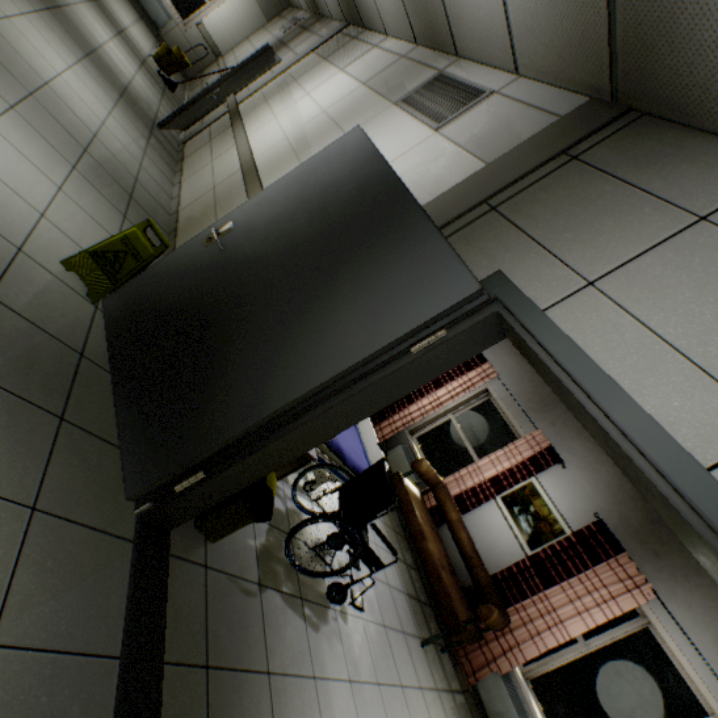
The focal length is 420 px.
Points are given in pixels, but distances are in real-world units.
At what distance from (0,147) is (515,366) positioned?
7.12m

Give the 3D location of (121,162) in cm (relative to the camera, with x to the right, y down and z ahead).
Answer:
(-250, -207, 452)

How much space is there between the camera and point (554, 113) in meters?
2.59

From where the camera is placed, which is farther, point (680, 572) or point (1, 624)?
point (680, 572)

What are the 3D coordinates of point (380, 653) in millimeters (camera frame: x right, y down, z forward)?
(194, 2642, 3711)

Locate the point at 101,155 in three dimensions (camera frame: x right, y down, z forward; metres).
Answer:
(-2.49, -1.97, 4.17)

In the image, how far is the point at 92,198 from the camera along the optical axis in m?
3.55

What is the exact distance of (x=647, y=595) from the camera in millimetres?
4736

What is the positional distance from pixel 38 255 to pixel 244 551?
2.26m

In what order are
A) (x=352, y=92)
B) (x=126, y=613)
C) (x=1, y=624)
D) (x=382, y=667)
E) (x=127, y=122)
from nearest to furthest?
(x=1, y=624)
(x=126, y=613)
(x=382, y=667)
(x=352, y=92)
(x=127, y=122)

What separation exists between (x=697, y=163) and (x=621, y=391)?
124cm

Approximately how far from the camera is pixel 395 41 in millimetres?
5003

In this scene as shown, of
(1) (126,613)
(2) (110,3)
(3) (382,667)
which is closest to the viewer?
(1) (126,613)

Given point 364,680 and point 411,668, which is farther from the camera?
point 411,668

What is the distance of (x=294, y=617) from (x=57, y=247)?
294cm

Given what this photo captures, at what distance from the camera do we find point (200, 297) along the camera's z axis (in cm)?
251

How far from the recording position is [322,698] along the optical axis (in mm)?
2673

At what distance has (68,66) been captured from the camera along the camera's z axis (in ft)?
15.3

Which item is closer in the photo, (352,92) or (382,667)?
(382,667)

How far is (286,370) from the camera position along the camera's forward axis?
2071 mm

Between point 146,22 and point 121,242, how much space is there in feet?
37.2

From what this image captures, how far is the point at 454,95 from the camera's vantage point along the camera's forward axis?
11.1ft

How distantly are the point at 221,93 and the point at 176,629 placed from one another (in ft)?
24.6
